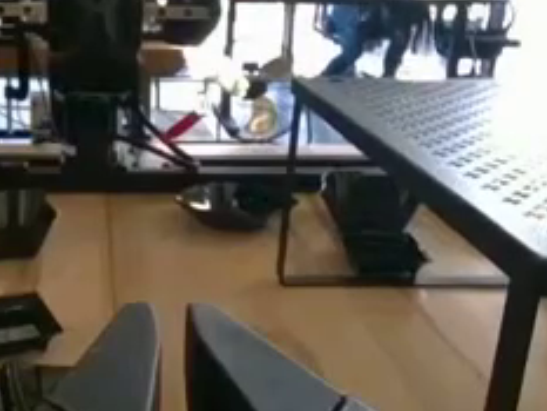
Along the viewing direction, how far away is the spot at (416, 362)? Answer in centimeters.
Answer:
Somewhere near 49 cm.
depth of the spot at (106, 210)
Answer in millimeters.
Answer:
Around 703 mm.
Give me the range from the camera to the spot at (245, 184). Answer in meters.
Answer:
Maybe 0.75 m.
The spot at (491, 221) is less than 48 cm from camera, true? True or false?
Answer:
true
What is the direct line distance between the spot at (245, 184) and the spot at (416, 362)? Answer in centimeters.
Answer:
About 31 cm apart.
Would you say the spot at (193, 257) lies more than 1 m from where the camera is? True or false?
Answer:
false
